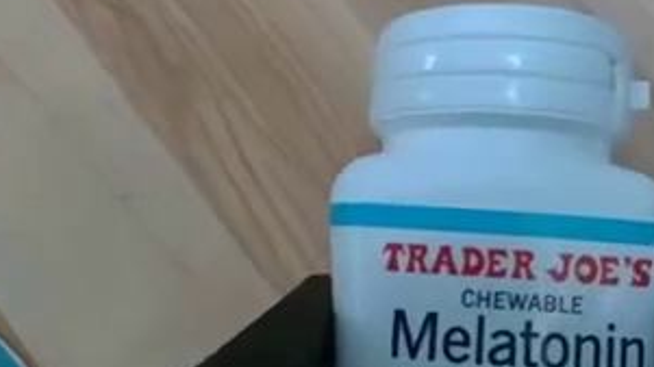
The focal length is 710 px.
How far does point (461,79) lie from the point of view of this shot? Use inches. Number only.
3.4

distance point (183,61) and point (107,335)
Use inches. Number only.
2.1

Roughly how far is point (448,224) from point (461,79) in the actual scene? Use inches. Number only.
0.7

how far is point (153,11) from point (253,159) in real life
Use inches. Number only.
1.4

